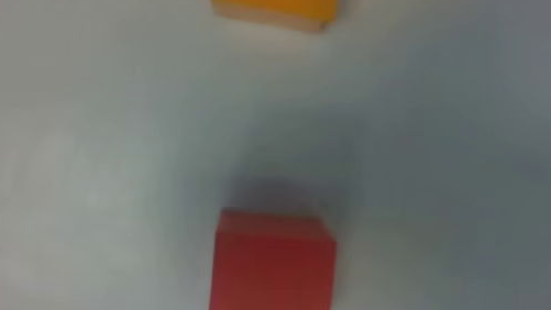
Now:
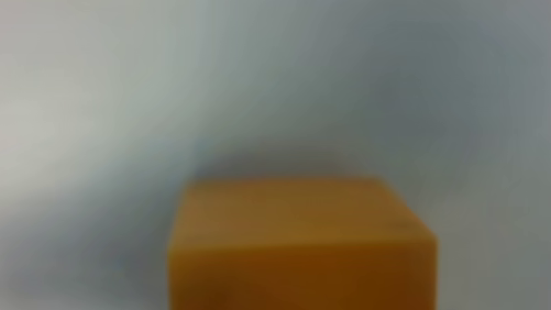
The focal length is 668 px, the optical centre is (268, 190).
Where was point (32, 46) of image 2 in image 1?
out of view
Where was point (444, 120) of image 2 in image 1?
out of view
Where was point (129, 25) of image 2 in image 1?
out of view
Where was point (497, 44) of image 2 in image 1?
out of view
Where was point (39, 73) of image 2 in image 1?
out of view
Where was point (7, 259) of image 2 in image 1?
out of view
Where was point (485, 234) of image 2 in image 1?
out of view
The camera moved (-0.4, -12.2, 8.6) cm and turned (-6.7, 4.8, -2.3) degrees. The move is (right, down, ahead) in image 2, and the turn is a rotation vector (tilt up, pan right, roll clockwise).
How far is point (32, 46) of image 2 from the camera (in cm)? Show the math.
Same point in image 1: out of view, so can't triangulate
Depth ≈ 12.7 cm
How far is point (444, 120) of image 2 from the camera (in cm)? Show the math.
Same point in image 1: out of view, so can't triangulate
Depth ≈ 14.1 cm
